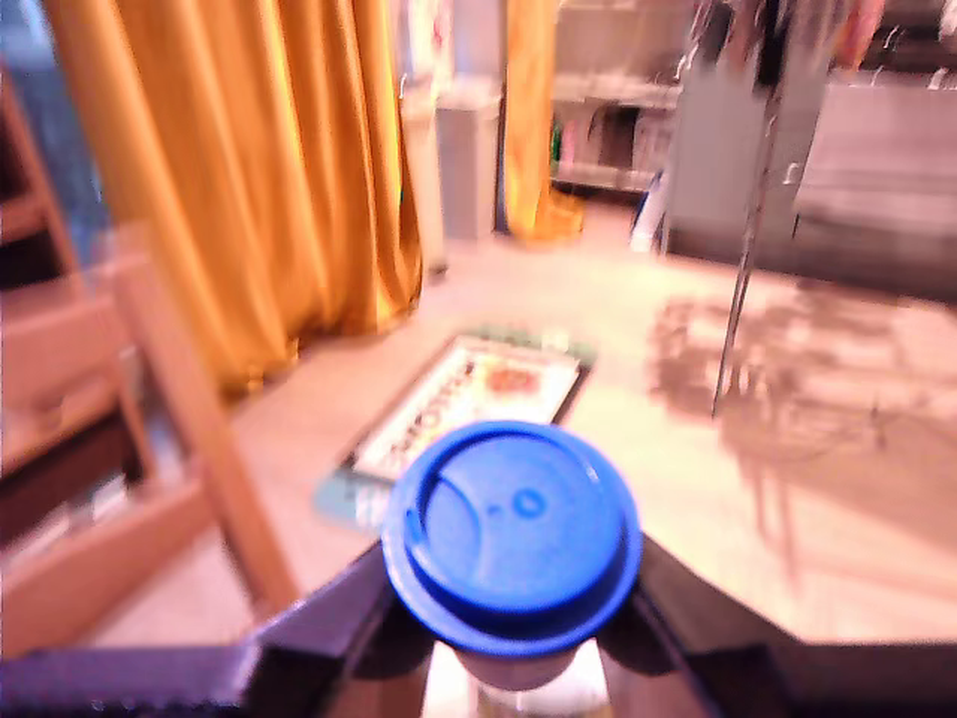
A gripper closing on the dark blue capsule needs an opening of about 3.5cm.
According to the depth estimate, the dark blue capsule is 9.3cm from the camera.
